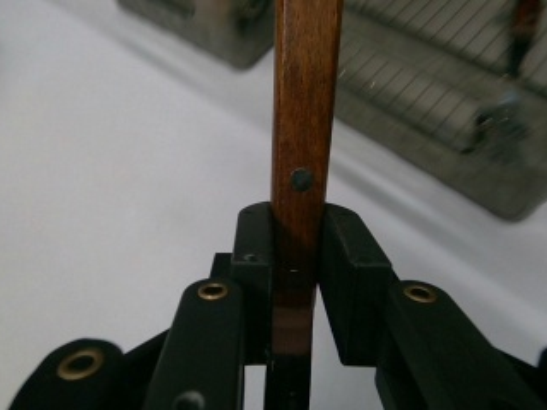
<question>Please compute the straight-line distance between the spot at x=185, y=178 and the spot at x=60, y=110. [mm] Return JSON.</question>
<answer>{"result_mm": 120}</answer>
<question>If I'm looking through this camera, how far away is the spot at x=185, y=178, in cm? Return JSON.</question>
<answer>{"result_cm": 21.7}</answer>
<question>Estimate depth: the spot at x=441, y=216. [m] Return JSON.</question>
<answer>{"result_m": 0.188}</answer>
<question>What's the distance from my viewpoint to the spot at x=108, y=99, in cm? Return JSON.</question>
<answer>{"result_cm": 25.6}</answer>
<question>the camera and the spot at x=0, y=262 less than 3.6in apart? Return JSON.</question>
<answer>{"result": false}</answer>
